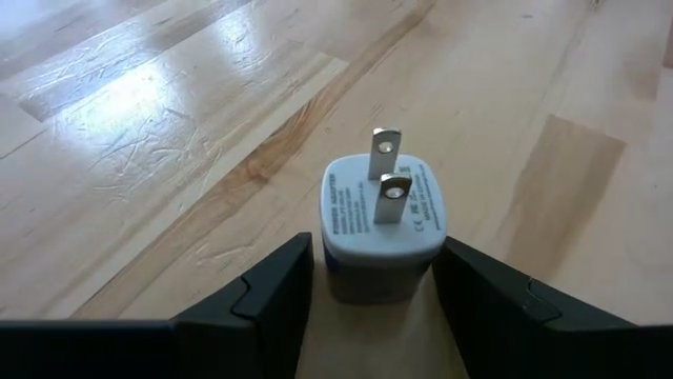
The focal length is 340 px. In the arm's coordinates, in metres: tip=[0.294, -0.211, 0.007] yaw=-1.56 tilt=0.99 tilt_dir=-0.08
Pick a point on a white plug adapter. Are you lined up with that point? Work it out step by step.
White plug adapter: at (381, 215)
Going straight down, the gripper lands at: (370, 252)
Gap right in the picture ≈ -0.006 m (measured parallel to the ground, though from here the point appears right of the landing spot)
Gap up in the picture ≈ -0.010 m (measured parallel to the ground, though from here the point appears above the landing spot)
Picture right, in the arm's axes = (cos(yaw), sin(yaw)) = (cos(-1.56), sin(-1.56)) = (0.011, -1.000)
Picture up, in the arm's axes = (-sin(yaw), cos(yaw)) = (1.000, 0.011)
Move = gap right · picture right + gap up · picture up = -0.006 · (0.011, -1.000) + (-0.010) · (1.000, 0.011) = (-0.010, 0.006) m
Target = tip + move = (0.294, -0.211) + (-0.010, 0.006) = (0.284, -0.205) m
Length of the move = √((-0.010)² + 0.006²) = 0.012 m
Lined up (within 0.02 m)? 0.012 < 0.02, so yes
